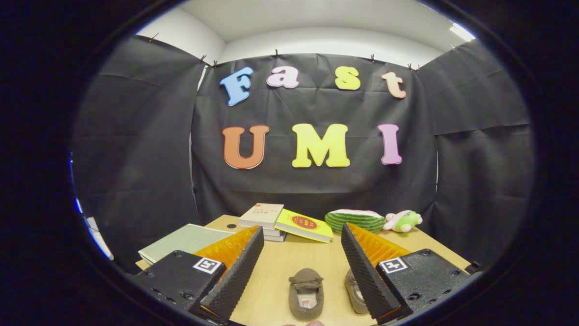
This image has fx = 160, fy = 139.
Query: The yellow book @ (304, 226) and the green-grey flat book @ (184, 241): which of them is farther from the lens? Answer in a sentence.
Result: The yellow book sits farther back.
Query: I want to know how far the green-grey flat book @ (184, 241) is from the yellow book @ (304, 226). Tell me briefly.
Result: Estimated: 48.9 cm.
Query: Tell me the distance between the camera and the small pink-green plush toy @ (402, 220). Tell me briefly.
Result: Approximately 54.8 cm.
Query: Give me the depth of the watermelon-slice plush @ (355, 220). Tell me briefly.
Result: About 63.0 cm.
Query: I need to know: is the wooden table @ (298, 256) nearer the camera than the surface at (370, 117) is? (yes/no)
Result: Yes
